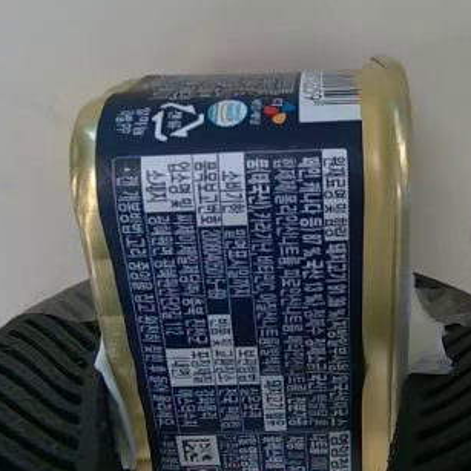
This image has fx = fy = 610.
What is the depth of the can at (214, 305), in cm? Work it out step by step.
Actual size ≈ 4.5 cm
Endpoints: (96, 307), (408, 302)
Size in pixels = √((408 - 96)² + (307 - 302)²) = 312 px
Depth = focal length × actual size / size in pixels = 610 × 4.5 / 312 = 8.8 cm
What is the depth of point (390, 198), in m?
0.081
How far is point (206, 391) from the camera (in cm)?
9.3
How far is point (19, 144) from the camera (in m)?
0.142
